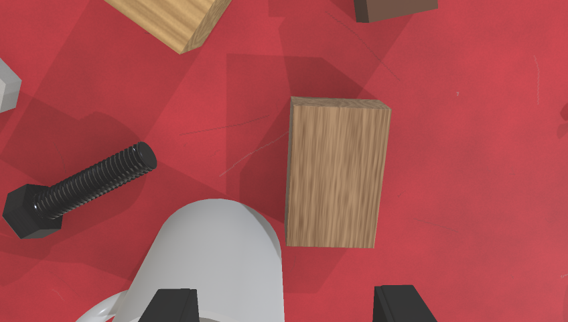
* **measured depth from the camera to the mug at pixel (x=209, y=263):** 17.0 cm
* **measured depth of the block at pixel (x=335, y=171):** 20.2 cm
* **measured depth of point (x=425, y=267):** 25.0 cm
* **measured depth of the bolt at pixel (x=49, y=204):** 20.8 cm
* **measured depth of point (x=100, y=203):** 23.0 cm
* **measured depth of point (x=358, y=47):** 20.8 cm
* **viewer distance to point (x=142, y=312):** 14.6 cm
